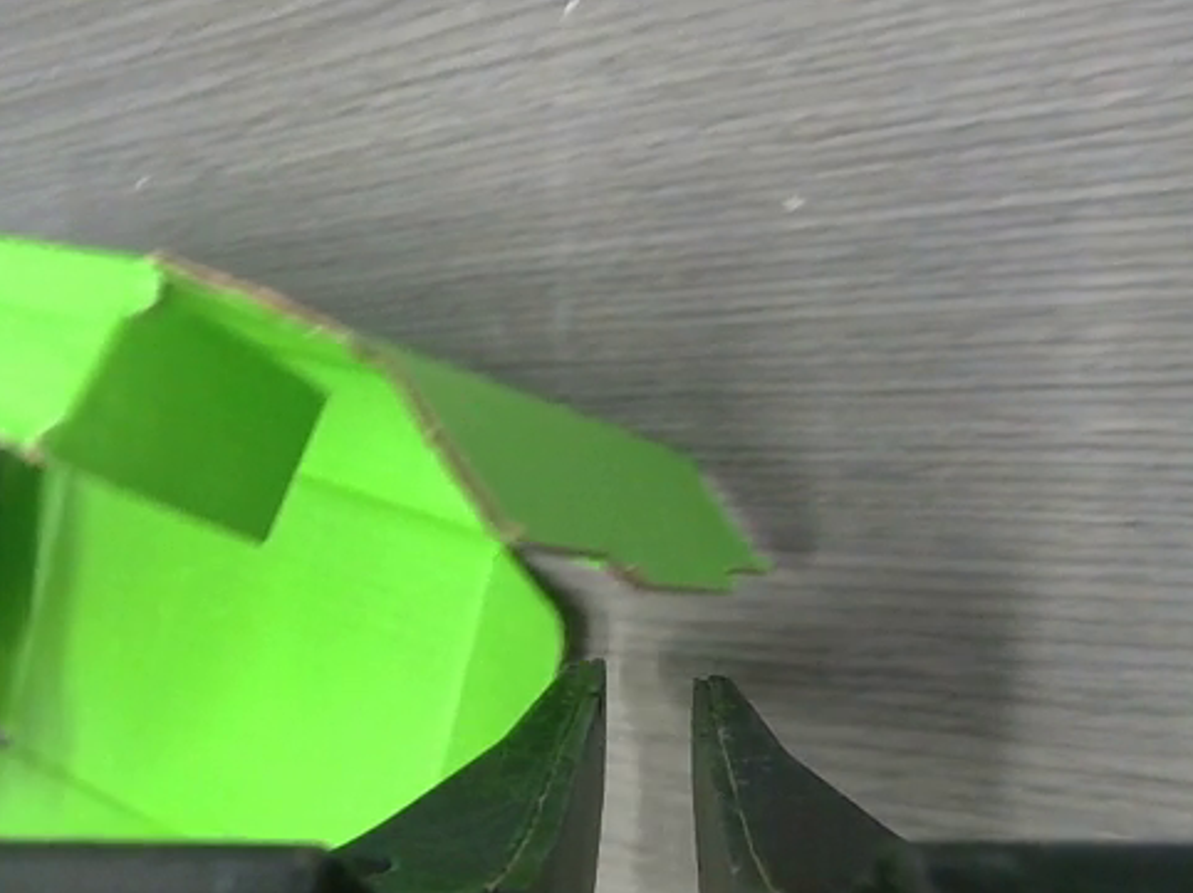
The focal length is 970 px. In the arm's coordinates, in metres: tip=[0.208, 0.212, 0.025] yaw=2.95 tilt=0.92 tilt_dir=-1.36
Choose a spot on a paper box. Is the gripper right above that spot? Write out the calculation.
Paper box: at (248, 607)
Where the gripper would land: (677, 686)
Gap right in the picture: about -0.093 m
Gap up in the picture: about 0.010 m
Picture right, in the arm's axes = (cos(yaw), sin(yaw)) = (cos(2.95), sin(2.95)) = (-0.982, 0.190)
Picture up, in the arm's axes = (-sin(yaw), cos(yaw)) = (-0.190, -0.982)
Move = gap right * picture right + gap up * picture up = -0.093 * (-0.982, 0.190) + 0.010 * (-0.190, -0.982) = (0.089, -0.027) m
Target = tip + move = (0.208, 0.212) + (0.089, -0.027) = (0.297, 0.185) m
Distance to move = sqrt(0.089^2 + (-0.027)^2) = 0.093 m
Lined up (within 0.02 m)? 0.093 >= 0.02, so no
